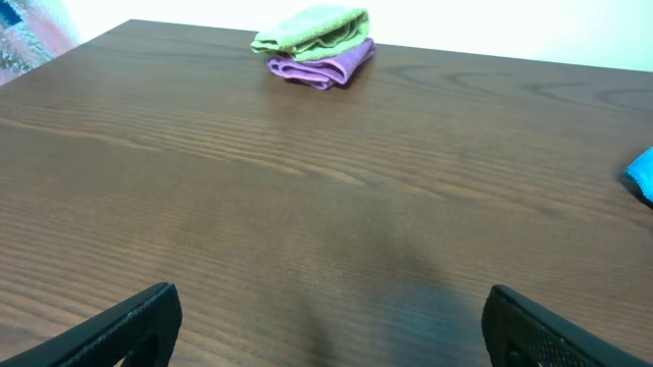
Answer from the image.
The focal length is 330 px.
The side of the image the blue cloth near 636,172 must move toward to reach the purple cloth near 320,72 is the left.
If the robot picked up the blue cloth near 636,172, it would carry it to the green cloth near 328,30 by moving it to the left in the frame.
the on-screen vertical direction for getting the blue cloth near 636,172 to the purple cloth near 320,72 is up
In image terms, the vertical direction the green cloth near 328,30 must move to reach the blue cloth near 636,172 is down.
